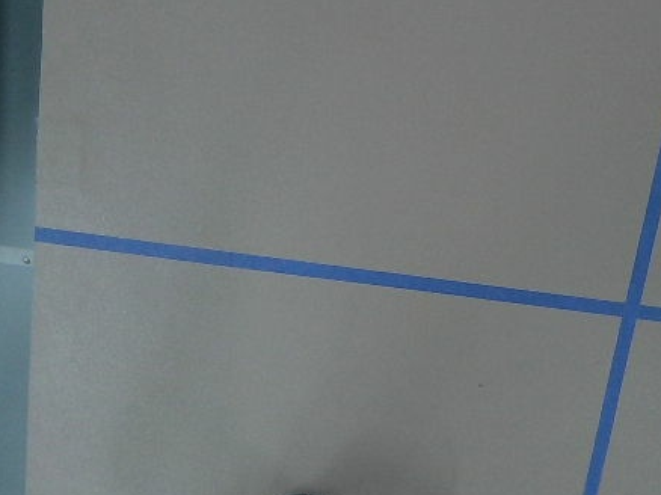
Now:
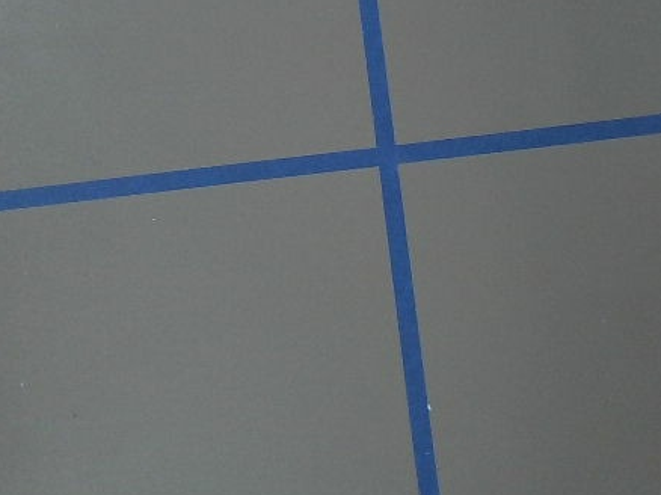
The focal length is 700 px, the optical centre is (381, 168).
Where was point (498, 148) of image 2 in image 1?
out of view
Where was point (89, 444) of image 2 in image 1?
out of view
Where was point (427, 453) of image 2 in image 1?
out of view
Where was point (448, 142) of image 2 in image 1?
out of view
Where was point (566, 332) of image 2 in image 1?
out of view
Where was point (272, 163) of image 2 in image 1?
out of view
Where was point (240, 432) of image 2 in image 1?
out of view
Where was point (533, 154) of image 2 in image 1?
out of view
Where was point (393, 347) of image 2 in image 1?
out of view
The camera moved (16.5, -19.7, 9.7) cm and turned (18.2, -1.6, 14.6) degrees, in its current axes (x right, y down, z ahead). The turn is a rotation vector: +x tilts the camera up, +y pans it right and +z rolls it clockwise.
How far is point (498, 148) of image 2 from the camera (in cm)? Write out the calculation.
In image 1: out of view, so can't triangulate
Depth by eye ≈ 36.7 cm
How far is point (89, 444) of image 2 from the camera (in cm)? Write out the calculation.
In image 1: out of view, so can't triangulate
Depth by eye ≈ 35.4 cm
